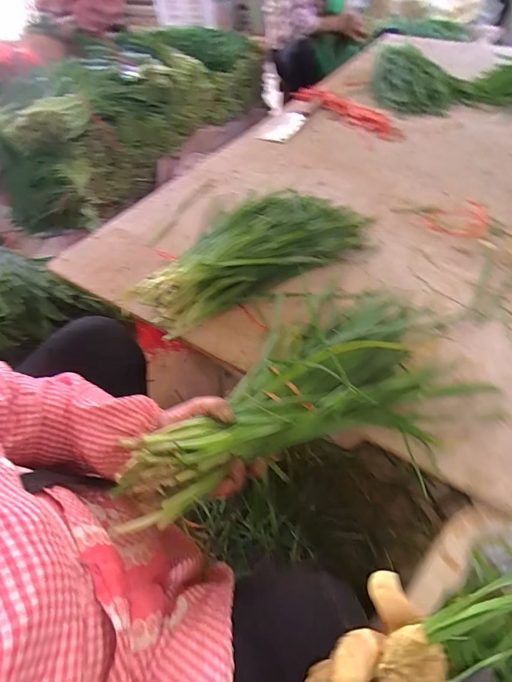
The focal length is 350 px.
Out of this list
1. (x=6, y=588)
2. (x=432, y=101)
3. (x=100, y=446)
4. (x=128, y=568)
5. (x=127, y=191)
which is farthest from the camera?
(x=127, y=191)

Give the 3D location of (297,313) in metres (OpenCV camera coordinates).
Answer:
(0.063, -0.043, 0.529)

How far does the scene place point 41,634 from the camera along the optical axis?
0.159 m

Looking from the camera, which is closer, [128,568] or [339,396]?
[128,568]

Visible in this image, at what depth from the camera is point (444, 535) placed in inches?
14.47

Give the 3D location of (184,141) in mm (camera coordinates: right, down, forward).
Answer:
(-283, -791, 1371)

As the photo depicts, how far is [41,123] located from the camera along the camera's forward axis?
3.637 ft

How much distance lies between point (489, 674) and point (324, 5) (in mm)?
2142

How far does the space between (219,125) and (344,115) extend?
2.373 ft

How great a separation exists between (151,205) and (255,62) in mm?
1252

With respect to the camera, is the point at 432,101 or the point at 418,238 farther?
the point at 432,101

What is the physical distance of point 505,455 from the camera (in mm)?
393

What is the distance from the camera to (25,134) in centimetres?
118.2

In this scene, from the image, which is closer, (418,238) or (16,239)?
(418,238)

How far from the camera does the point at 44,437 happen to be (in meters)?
0.330

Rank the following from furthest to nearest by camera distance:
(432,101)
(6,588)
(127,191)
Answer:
(127,191) → (432,101) → (6,588)

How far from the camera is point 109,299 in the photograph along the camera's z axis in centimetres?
59.4

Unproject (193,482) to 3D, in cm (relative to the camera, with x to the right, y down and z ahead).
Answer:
(-5.9, 13.4, 32.8)

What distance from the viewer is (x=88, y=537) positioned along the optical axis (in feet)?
0.852

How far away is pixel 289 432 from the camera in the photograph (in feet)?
1.146

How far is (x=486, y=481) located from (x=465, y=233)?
18.45 inches

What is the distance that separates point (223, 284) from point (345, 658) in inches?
17.58

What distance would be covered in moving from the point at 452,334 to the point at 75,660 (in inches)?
20.75
